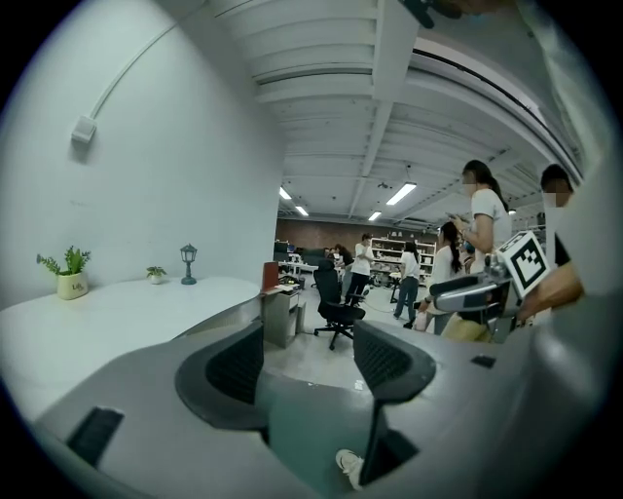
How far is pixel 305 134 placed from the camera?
1886 millimetres

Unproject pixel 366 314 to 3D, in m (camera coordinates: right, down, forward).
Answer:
(1.240, 1.459, 3.032)

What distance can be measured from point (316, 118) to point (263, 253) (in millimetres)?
1940

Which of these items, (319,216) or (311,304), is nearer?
(311,304)

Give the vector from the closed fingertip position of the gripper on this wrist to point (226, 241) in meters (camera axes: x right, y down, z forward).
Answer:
(-0.720, -0.123, 1.020)

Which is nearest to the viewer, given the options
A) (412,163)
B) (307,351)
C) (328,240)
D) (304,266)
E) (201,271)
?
(201,271)

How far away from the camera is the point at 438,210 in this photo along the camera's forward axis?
158.07 inches

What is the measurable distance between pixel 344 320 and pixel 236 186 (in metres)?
1.967

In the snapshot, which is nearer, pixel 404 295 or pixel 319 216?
pixel 404 295

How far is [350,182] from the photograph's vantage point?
3.405 metres

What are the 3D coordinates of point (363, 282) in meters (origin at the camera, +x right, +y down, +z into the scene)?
(1.122, 0.702, 3.014)

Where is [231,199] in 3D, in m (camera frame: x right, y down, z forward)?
(-0.678, -0.426, 1.119)

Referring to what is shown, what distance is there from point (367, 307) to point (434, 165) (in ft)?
11.256

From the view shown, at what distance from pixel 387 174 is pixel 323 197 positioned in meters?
2.171

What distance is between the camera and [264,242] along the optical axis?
71.87 inches

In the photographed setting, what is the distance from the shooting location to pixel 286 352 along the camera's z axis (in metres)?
1.620

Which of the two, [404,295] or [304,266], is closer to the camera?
[404,295]

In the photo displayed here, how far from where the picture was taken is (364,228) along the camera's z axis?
17.950 ft

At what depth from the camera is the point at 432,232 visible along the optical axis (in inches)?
214.20

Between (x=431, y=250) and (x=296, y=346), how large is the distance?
7.010 meters

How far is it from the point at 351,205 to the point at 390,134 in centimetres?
318.0

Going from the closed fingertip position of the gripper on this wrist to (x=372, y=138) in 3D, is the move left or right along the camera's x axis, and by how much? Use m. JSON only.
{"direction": "right", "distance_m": 0.801}

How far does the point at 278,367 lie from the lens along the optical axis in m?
1.340

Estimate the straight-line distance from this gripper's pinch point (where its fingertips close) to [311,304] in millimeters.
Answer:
3436

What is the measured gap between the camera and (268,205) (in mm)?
1801

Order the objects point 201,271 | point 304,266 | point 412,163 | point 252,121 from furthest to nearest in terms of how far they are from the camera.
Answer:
point 304,266, point 412,163, point 252,121, point 201,271

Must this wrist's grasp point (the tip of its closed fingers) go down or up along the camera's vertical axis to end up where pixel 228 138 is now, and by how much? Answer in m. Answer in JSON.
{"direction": "up", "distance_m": 0.937}
